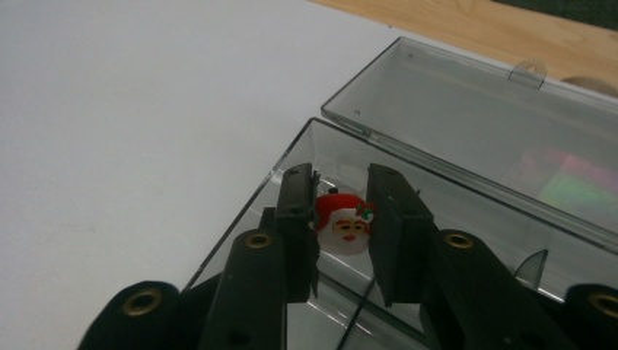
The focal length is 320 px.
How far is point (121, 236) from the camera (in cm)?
18.5
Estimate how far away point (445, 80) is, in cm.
22.3
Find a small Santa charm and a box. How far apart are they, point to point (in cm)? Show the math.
Small Santa charm: at (344, 212), depth: about 9.2 cm
Box: at (496, 137), depth: about 19.9 cm
Difference in the image plane: about 11.3 cm
Depth difference = 19.9 - 9.2 = 10.7 cm
Straight-line distance = sqrt(difference in the image plane^2 + depth difference^2) = sqrt(11.3^2 + 10.7^2) = 15.6 cm
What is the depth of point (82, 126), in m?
0.229
